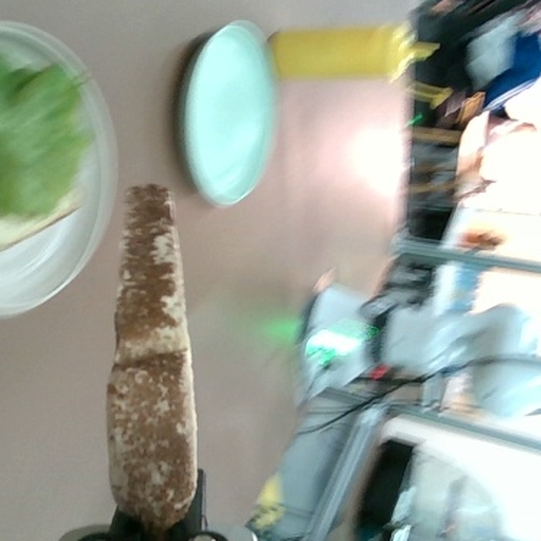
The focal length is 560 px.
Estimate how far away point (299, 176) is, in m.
0.934
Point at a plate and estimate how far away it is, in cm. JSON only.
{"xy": [230, 79], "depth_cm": 67.0}
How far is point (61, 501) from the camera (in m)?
0.544
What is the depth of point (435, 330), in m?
1.008
